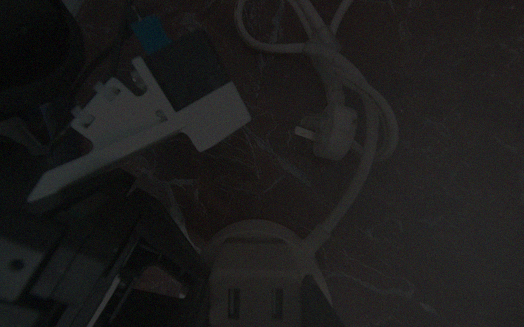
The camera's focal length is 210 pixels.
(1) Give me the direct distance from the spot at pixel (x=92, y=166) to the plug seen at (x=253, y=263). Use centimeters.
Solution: 7.6
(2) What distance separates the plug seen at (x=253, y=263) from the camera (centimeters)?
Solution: 9.0
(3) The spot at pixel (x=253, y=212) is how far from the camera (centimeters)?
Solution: 17.3
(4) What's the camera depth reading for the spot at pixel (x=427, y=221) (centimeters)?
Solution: 15.5
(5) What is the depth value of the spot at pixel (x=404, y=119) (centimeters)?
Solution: 16.7
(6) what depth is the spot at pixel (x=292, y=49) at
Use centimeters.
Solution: 18.2
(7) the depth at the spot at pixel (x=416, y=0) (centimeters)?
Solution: 17.9
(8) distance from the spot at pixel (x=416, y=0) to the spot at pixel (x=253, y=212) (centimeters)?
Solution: 21.2
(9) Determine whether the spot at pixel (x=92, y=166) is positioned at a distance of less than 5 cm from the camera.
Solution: No
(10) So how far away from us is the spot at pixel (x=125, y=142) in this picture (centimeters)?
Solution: 8.3
